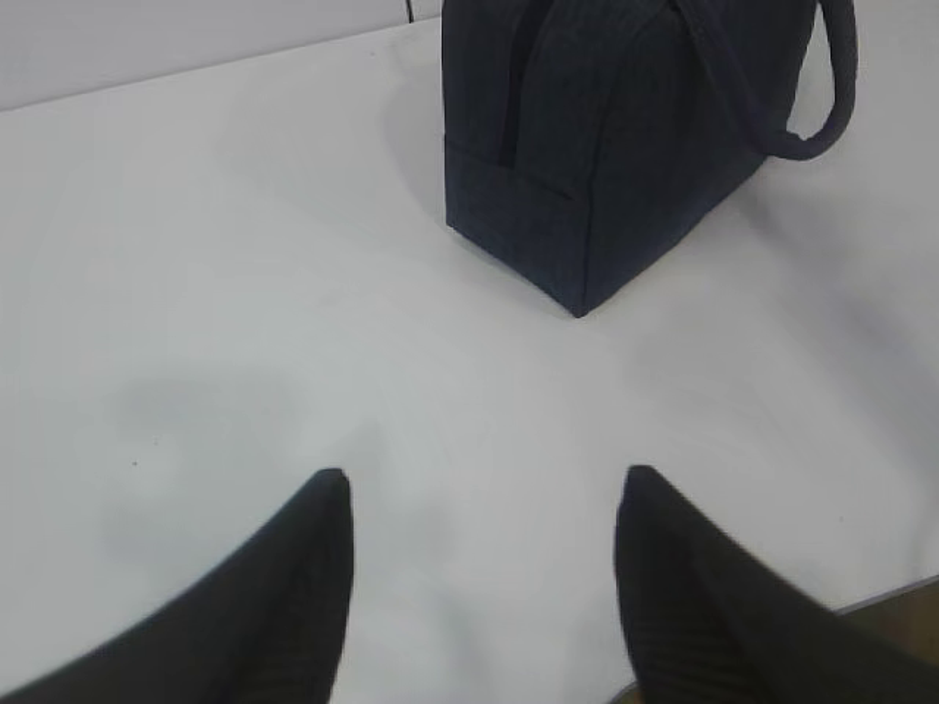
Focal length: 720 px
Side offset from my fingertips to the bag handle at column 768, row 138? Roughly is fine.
Centering the tool tip on the bag handle at column 768, row 138 calls for a sideways translation of 14 cm to the right.

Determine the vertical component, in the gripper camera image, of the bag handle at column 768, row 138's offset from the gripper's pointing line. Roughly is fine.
Seen from the wrist camera, the bag handle at column 768, row 138 sits off the gripper axis vertically, at 3 cm up.

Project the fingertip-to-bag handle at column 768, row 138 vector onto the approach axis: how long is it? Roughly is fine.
Along the gripper's pointing direction, the bag handle at column 768, row 138 lies ahead of the fingertips by 25 cm.

